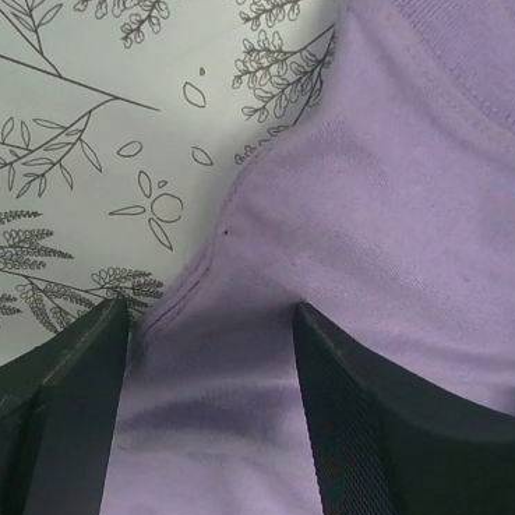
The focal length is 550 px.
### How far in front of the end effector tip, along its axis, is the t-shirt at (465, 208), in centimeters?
Estimated 1.8 centimeters.

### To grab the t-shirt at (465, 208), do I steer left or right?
Easy: right.

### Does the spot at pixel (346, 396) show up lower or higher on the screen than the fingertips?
The spot at pixel (346, 396) is lower in the image.

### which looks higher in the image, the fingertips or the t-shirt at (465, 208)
The t-shirt at (465, 208) is higher in the image.

